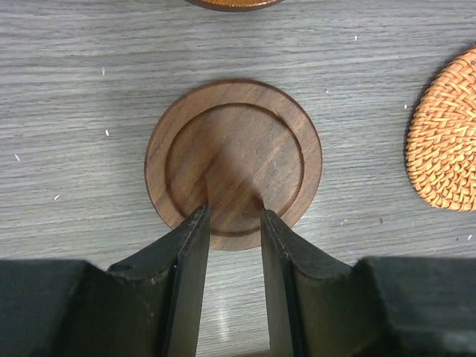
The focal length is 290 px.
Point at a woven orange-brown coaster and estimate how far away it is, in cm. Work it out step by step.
Location: (442, 135)
Edge pixels: (441, 73), (441, 207)
Span in the image = 207 - 73 = 134 px
True span ≈ 7.7 cm
Depth = focal length · true span / span in the image = 290 · 7.7 / 134 = 16.7 cm
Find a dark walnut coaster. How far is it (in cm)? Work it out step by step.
Location: (233, 148)
Edge pixels: (157, 123), (310, 203)
Span in the image = √((310 - 157)² + (203 - 123)²) = 173 px
True span ≈ 8.8 cm
Depth = focal length · true span / span in the image = 290 · 8.8 / 173 = 14.8 cm
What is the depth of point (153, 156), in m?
0.135
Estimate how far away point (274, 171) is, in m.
0.148
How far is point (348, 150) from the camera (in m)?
0.157
